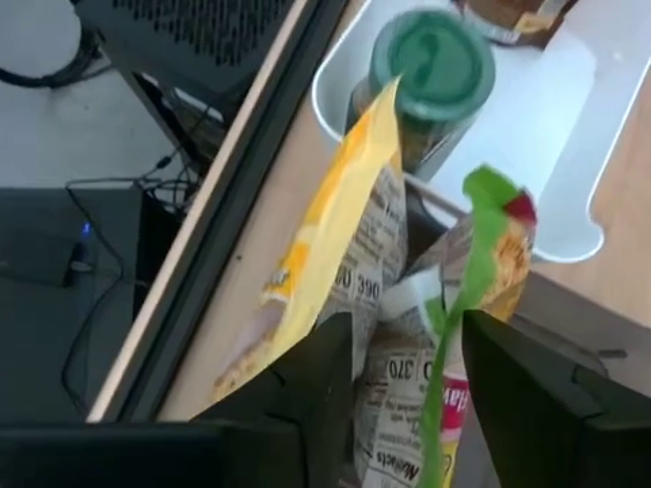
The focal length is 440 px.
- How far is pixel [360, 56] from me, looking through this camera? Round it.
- 20 centimetres.
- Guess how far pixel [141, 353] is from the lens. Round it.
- 22 centimetres.
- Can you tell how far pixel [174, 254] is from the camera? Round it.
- 23 centimetres.
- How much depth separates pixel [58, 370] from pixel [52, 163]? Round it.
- 58 centimetres.
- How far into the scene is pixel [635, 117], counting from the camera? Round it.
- 27 centimetres.
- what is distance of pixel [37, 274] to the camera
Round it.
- 59 centimetres.
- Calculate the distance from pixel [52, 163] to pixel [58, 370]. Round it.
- 76 centimetres.
